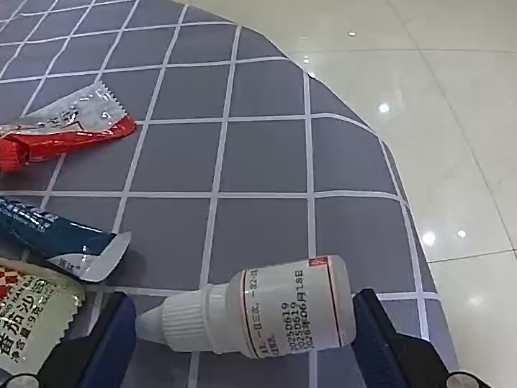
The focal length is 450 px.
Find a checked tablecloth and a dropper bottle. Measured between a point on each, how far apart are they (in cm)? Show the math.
Checked tablecloth: pixel (254, 147), depth ≈ 16.0 cm
Dropper bottle: pixel (262, 312), depth ≈ 9.9 cm
Offset across the image ≈ 4.3 cm
Depth offset = 16.0 - 9.9 = 6.1 cm
Total distance = √(offset across the image² + depth offset²) = √(4.3² + 6.1²) = 7.5 cm
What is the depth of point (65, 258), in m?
0.128
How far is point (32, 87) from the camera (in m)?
0.198
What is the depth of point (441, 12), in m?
1.521
